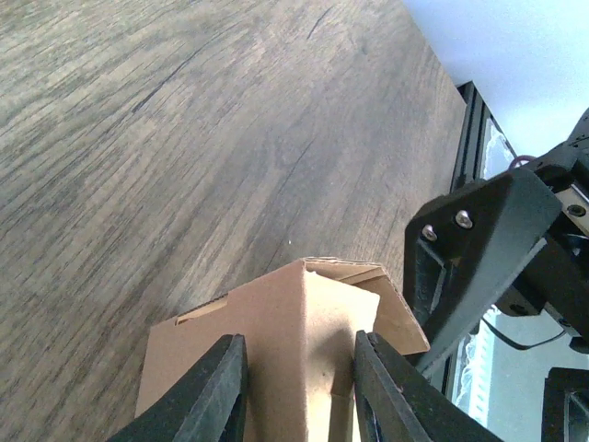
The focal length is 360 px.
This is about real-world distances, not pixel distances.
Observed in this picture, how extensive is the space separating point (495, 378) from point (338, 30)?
420 mm

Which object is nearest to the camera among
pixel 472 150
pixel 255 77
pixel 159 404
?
pixel 159 404

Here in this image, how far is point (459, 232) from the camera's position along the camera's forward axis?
0.150 metres

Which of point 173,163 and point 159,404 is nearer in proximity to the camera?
point 159,404

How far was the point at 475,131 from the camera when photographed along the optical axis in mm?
552

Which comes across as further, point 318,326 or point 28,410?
point 28,410

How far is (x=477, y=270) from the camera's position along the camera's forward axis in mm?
117

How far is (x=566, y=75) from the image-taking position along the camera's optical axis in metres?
0.537

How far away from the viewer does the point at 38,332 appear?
0.505 feet

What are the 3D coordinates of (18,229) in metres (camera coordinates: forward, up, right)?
(0.158, -0.002, -0.124)

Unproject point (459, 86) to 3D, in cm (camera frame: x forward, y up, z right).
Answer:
(60.3, 23.2, 27.2)

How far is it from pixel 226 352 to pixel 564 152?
0.137m

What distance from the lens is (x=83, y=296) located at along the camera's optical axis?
6.62 inches

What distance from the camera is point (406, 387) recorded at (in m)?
0.063

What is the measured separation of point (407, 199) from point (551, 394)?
0.240 meters

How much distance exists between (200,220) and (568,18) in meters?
0.574

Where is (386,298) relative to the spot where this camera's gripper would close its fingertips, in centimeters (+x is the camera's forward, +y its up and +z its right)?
(1.6, 1.2, 2.7)

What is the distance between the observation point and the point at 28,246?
159mm

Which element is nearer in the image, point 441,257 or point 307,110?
point 441,257

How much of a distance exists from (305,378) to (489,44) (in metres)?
0.623

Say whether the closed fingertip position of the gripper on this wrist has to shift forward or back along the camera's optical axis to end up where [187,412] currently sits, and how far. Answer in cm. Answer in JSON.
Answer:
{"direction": "back", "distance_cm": 3.8}

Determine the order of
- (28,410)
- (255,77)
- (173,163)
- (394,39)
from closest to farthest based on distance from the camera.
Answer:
(28,410) < (173,163) < (255,77) < (394,39)

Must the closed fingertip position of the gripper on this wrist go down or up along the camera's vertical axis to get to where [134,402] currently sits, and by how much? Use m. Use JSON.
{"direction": "down", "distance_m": 0.051}

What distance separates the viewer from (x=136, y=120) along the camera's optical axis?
8.08 inches

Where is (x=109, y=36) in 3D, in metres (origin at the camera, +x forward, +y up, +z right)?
(0.206, 0.108, -0.109)

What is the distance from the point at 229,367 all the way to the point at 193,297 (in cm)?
13.3

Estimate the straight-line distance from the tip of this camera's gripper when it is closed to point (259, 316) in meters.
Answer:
0.015
